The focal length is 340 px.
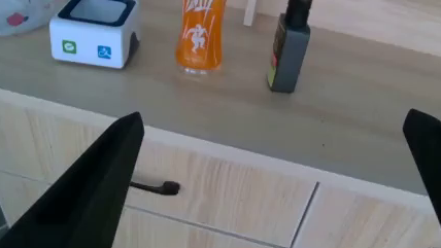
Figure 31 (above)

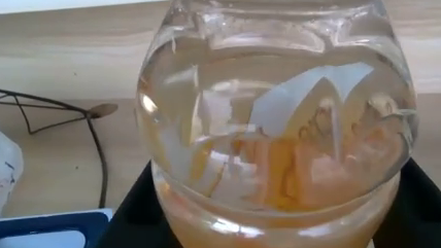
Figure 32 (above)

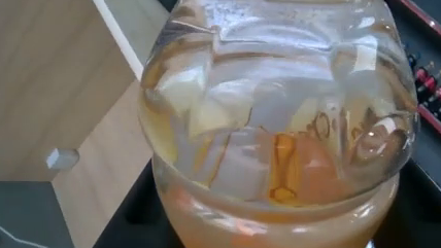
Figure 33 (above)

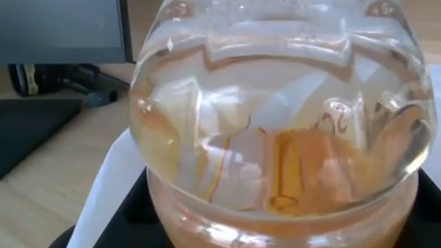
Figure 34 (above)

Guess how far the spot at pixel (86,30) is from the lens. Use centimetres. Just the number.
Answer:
32.2
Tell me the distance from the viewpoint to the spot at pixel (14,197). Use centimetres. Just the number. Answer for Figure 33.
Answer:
125.2
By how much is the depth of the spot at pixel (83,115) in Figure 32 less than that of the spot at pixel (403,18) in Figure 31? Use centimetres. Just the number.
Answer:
17.5
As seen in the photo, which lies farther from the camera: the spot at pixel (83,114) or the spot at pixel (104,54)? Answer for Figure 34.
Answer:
spot at pixel (83,114)
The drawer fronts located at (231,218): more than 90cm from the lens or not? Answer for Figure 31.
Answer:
No
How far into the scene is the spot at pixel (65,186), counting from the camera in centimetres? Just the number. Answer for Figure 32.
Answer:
37.3
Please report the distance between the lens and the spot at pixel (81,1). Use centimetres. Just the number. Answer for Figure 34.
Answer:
31.8
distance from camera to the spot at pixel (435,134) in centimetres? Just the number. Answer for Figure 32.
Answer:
35.2
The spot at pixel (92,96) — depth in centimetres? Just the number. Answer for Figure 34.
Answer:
47.4
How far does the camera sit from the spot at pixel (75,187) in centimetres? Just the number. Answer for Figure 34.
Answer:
32.3
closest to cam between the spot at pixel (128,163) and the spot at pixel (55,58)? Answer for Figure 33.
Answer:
spot at pixel (55,58)
